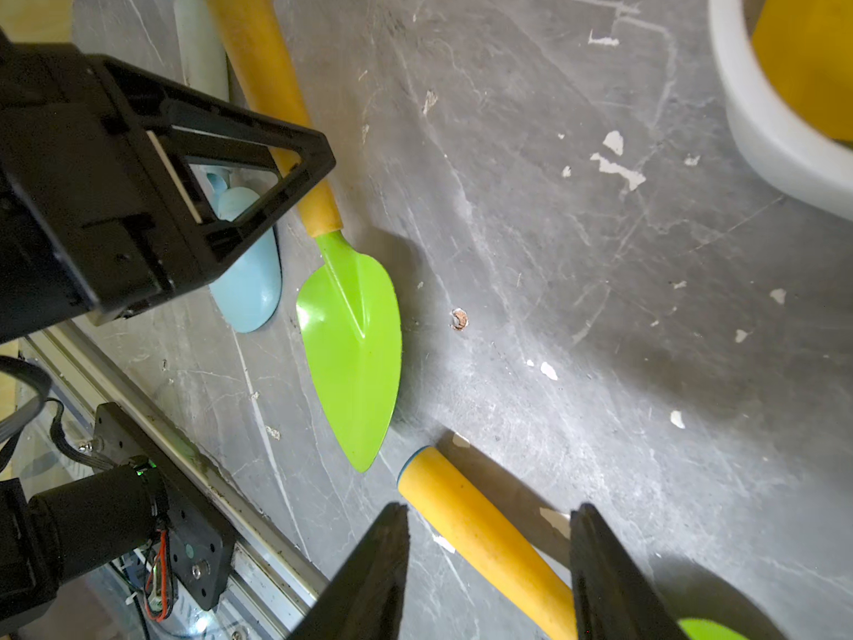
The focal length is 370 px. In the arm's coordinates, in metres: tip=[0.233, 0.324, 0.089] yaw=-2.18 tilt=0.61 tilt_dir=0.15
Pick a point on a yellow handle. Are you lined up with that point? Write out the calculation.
Yellow handle: pixel (436, 490)
Spot straight below the gripper: (563, 425)
Error right in the image ≈ -0.053 m
Error up in the image ≈ -0.029 m
Image right, in the arm's axes = (cos(yaw), sin(yaw)) = (cos(-2.18), sin(-2.18)) = (-0.572, -0.820)
Image up, in the arm's axes = (-sin(yaw), cos(yaw)) = (0.820, -0.572)
Move = error right * image right + error up * image up = -0.053 * (-0.572, -0.820) + (-0.029) * (0.820, -0.572) = (0.007, 0.060) m
Goal = tip + move = (0.233, 0.324) + (0.007, 0.060) = (0.240, 0.384) m
Length of the move = sqrt(0.007^2 + 0.060^2) = 0.060 m
Lined up (within 0.02 m)? 0.060 >= 0.02, so no
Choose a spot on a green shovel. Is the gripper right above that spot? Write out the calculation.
Green shovel: pixel (345, 304)
Spot straight below the gripper: (563, 425)
Error right in the image ≈ -0.106 m
Error up in the image ≈ 0.050 m
Image right, in the arm's axes = (cos(yaw), sin(yaw)) = (cos(-2.18), sin(-2.18)) = (-0.572, -0.820)
Image up, in the arm's axes = (-sin(yaw), cos(yaw)) = (0.820, -0.572)
Move = error right * image right + error up * image up = -0.106 * (-0.572, -0.820) + 0.050 * (0.820, -0.572) = (0.102, 0.058) m
Goal = tip + move = (0.233, 0.324) + (0.102, 0.058) = (0.335, 0.382) m
Length of the move = sqrt(0.102^2 + 0.058^2) = 0.117 m
Lined up (within 0.02 m)? 0.117 >= 0.02, so no
